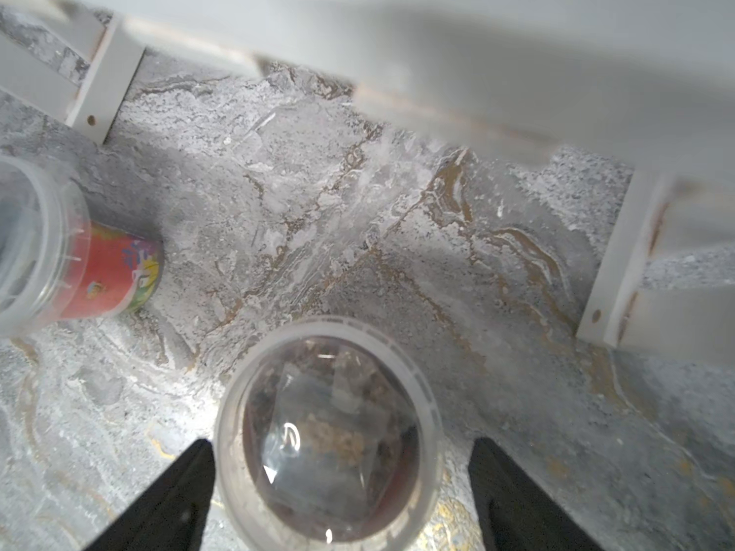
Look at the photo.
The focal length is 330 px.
- Tell me if the surface at (144, 547) is beyond 0.12 metres from the camera.
- No.
- What distance is the surface at (222, 512) from the camera at (m)? Answer in a sentence.
- It's roughly 0.160 metres from the lens.
- So how far is the surface at (222, 512) from the surface at (61, 523) (m)? Tell me briefly.
- Roughly 0.095 metres.
- depth of the surface at (501, 527)
In m, please. Tell me briefly.
- Maybe 0.085 metres.
- dist the surface at (501, 527) to the surface at (503, 387) (m)? Tell me briefly.
- Looks like 0.075 metres.
